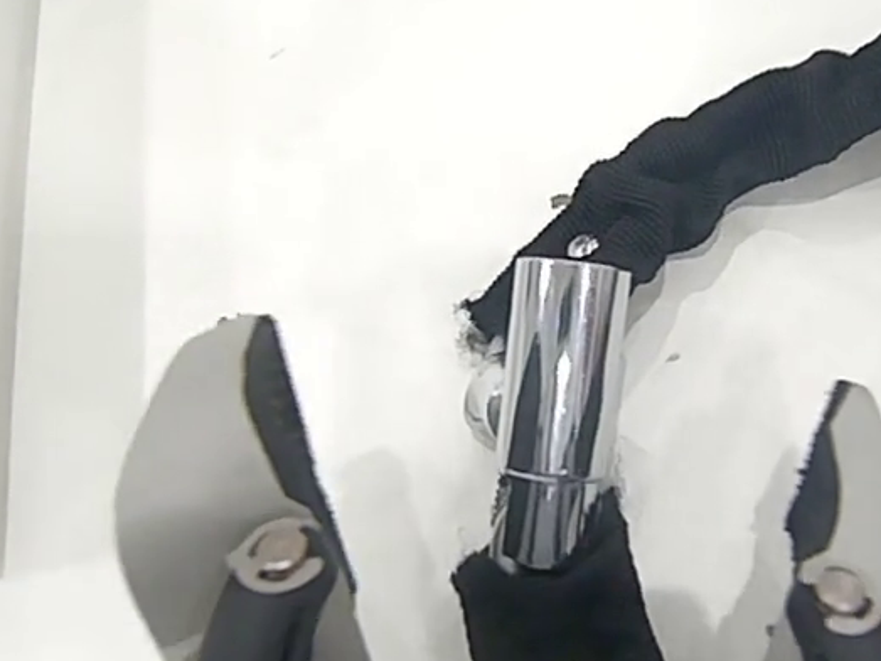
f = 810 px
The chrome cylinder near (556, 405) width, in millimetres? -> Roughly 17 millimetres.
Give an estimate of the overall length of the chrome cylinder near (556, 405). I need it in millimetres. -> It comes to about 45 millimetres.
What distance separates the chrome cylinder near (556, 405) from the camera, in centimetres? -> Approximately 11.5 centimetres.
